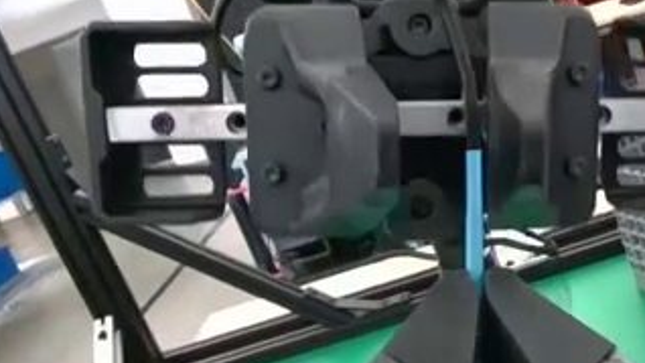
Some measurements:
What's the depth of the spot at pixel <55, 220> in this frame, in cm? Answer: 67.9 cm
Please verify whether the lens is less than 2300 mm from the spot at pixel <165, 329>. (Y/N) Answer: N
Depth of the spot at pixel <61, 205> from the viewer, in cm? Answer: 67.7 cm
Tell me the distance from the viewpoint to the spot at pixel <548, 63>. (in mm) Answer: 149 mm
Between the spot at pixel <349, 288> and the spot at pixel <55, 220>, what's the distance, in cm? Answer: 31.6 cm
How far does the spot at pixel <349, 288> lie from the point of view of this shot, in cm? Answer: 76.7 cm
